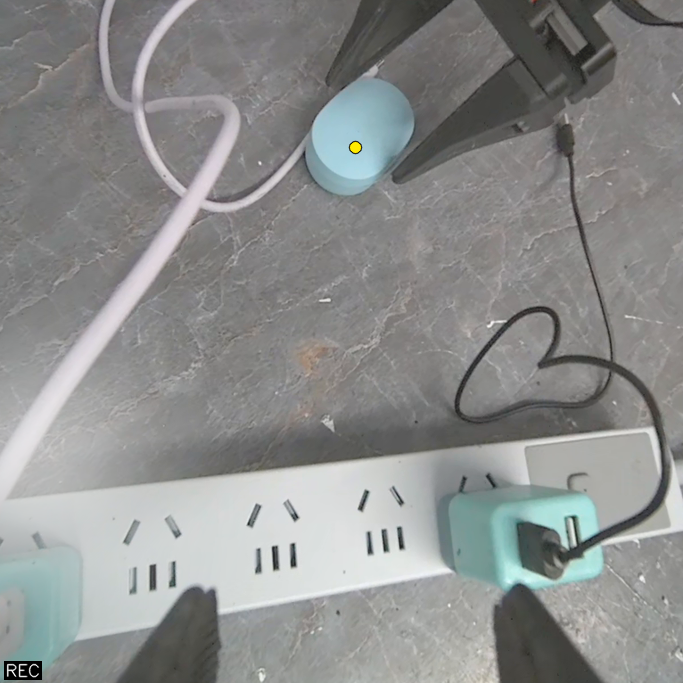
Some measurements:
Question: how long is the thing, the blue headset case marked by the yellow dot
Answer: roughly 6.2 cm

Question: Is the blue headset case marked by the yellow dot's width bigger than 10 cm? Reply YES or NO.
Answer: NO

